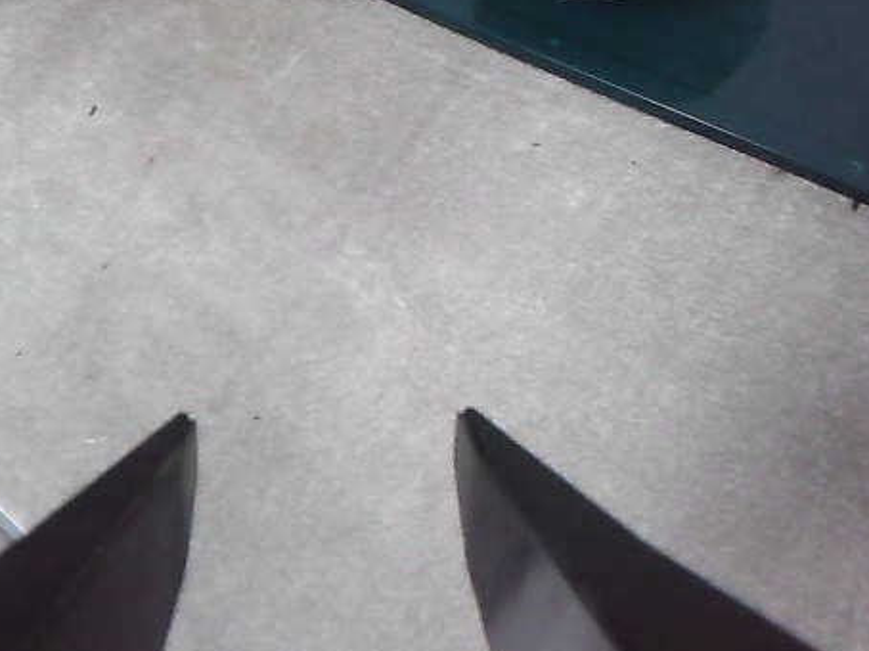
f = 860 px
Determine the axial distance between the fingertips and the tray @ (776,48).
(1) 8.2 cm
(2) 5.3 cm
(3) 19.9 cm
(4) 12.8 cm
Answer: (3)
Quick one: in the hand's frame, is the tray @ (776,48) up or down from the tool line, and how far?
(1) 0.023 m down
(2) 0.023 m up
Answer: (2)
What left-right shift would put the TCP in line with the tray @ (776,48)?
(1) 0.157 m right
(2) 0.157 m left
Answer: (1)
